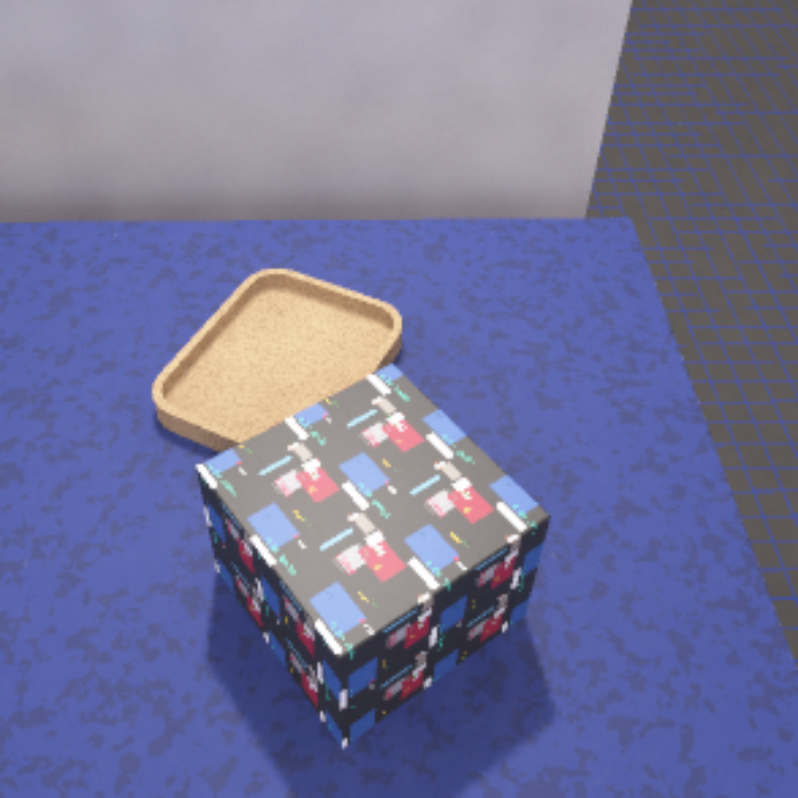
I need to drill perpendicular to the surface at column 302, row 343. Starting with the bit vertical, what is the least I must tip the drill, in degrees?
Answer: 0 deg
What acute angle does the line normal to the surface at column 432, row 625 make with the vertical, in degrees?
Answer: 90 deg
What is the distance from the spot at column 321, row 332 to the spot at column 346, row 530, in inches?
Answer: 9.9 inches
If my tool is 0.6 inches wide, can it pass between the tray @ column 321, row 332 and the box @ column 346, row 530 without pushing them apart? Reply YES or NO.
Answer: YES
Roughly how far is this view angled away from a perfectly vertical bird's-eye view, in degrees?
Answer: 42 deg
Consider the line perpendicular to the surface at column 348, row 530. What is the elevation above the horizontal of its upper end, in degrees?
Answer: 90 deg
